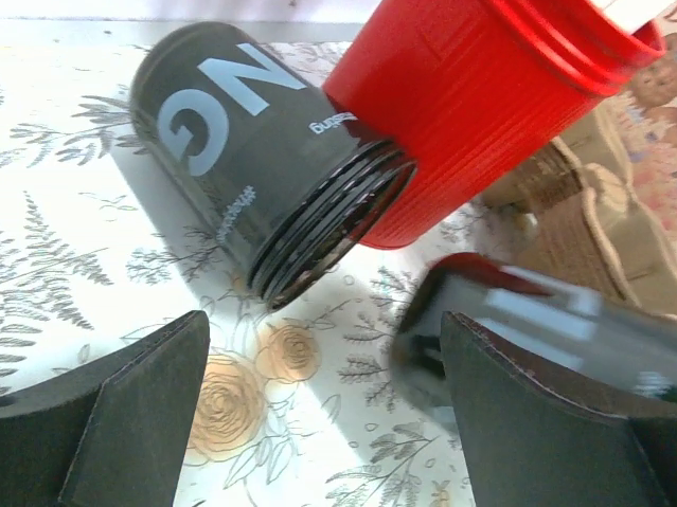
If the robot clears objects from left to right in the image, which does it pick first, the red cup or the glossy black cylinder at x=288, y=174? Return JSON.
Answer:
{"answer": "the glossy black cylinder"}
Suppose the red cup is dragged straight away from the glossy black cylinder at x=288, y=174. Which way does it move in the camera's view, left or right? Return JSON.
Answer:
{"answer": "right"}
